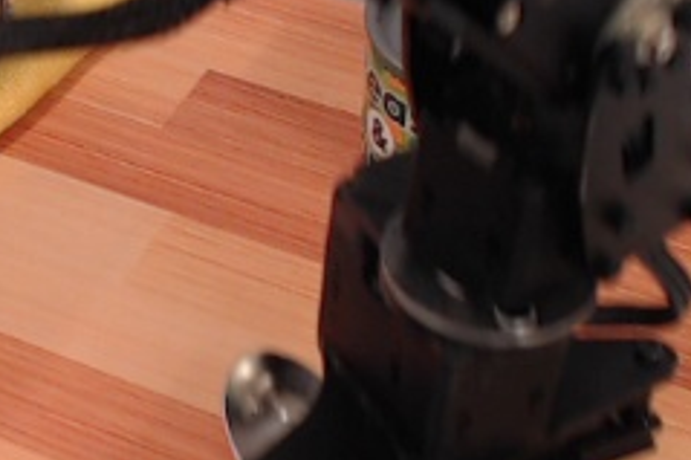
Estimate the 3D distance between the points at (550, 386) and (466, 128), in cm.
6.8
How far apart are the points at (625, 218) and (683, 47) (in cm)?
3.5
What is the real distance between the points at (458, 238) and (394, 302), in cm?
2.7
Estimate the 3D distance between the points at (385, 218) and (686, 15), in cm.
8.0
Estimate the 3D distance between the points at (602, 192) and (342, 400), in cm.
8.9
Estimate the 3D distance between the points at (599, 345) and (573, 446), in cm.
2.2
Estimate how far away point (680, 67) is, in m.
0.282
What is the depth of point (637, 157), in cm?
29.6
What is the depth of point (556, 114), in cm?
30.2
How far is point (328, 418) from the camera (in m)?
0.355
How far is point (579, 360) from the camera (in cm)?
36.9
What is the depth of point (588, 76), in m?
0.273
